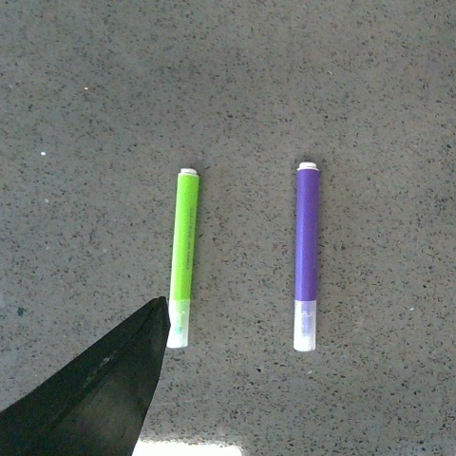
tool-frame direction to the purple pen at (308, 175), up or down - Down.
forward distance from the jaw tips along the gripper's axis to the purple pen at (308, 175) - 175 millimetres.
